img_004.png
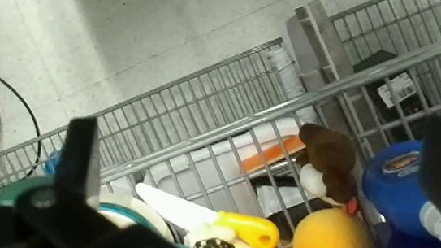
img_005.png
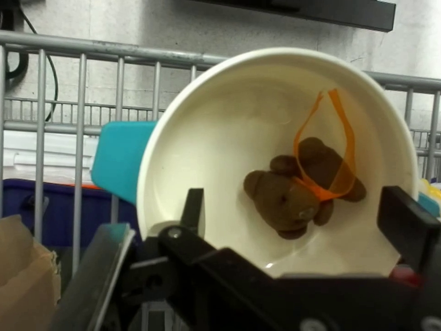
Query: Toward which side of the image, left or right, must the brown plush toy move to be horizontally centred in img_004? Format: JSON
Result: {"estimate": "left"}
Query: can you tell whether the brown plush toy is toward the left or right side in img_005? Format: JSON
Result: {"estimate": "right"}
